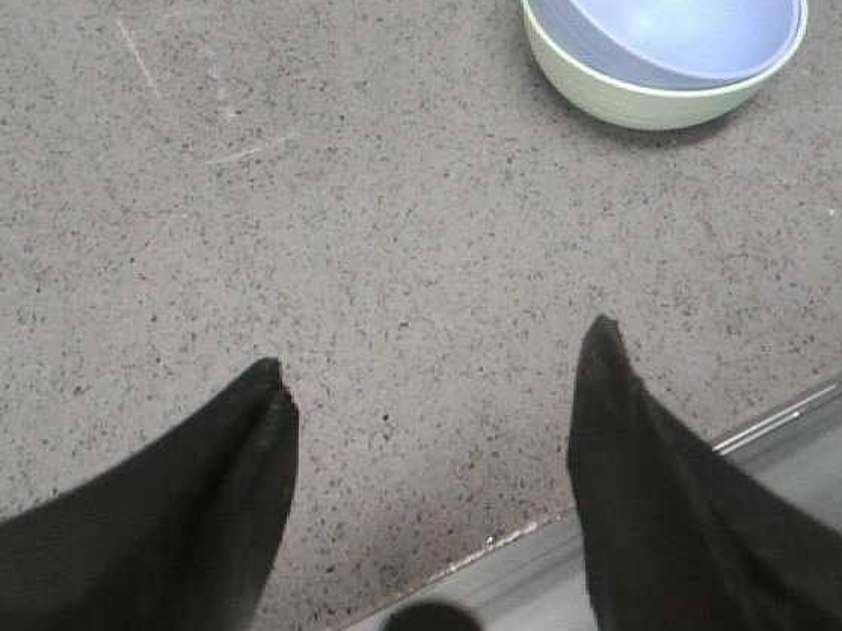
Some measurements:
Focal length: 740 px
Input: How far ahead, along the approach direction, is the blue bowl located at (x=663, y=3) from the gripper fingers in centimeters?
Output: 32.4 centimetres
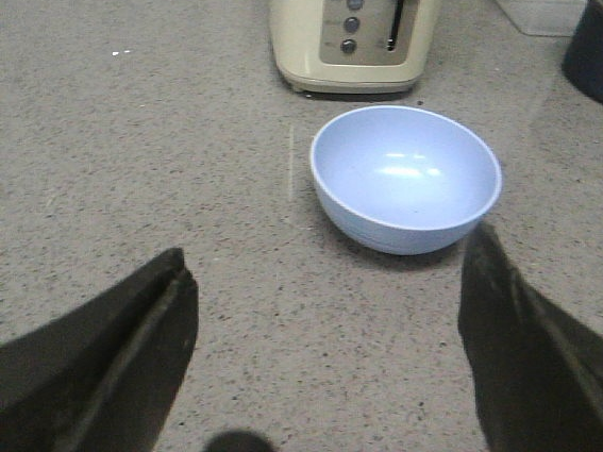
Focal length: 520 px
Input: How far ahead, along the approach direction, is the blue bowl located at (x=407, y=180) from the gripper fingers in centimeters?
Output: 28.7 centimetres
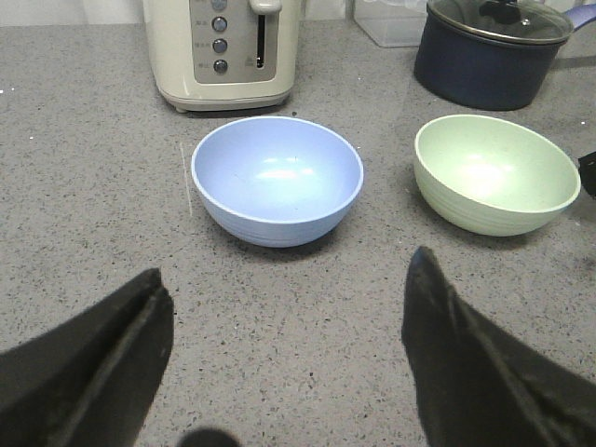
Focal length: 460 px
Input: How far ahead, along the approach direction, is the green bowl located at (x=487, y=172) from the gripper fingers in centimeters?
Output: 32.1 centimetres
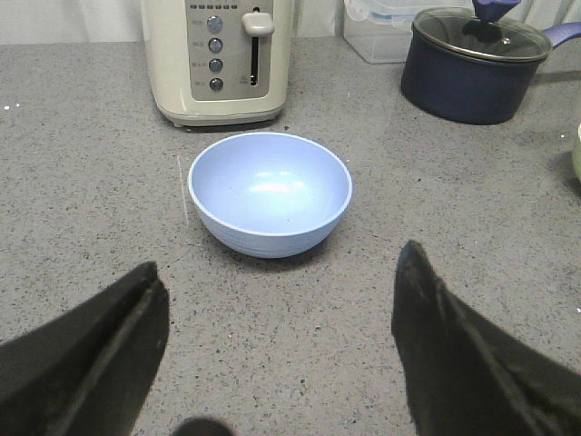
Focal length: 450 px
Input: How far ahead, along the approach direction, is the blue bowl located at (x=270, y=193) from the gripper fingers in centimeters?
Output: 29.4 centimetres
